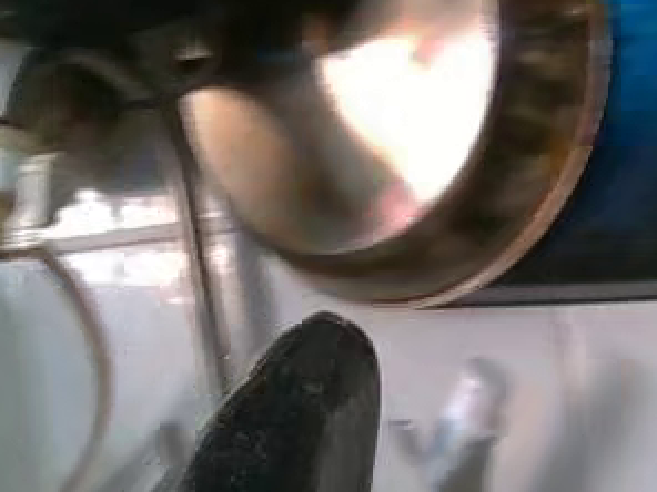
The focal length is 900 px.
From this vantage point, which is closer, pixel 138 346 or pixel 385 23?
pixel 385 23

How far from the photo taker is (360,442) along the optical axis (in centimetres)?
9.0

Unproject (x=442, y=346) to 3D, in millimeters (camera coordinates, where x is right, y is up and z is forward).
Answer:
(70, -62, 540)

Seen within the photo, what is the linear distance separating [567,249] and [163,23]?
0.23m

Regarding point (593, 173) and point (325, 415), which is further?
point (593, 173)

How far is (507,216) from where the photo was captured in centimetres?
45.4

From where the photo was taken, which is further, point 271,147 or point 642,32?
point 271,147

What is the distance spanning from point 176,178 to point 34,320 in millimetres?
170

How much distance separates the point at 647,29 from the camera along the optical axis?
424 mm

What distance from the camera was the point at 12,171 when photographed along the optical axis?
41.7 cm

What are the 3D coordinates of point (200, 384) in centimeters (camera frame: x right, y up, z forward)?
(-8.3, -9.3, 61.0)

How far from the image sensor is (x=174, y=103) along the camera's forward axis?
563 millimetres

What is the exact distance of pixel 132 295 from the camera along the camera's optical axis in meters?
0.63

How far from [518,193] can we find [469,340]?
0.396ft

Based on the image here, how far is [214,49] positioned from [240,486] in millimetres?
453

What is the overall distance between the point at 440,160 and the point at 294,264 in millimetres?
129

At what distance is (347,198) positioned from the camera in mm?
488

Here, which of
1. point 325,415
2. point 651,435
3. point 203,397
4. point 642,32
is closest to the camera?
point 325,415

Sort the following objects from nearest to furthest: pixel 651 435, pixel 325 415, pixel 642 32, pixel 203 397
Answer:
pixel 325 415 → pixel 642 32 → pixel 651 435 → pixel 203 397

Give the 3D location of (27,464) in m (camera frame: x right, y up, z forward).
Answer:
(-0.213, -0.159, 0.675)

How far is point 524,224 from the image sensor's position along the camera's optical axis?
0.45 meters

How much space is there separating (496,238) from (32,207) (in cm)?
22.0

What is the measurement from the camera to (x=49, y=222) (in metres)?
0.41
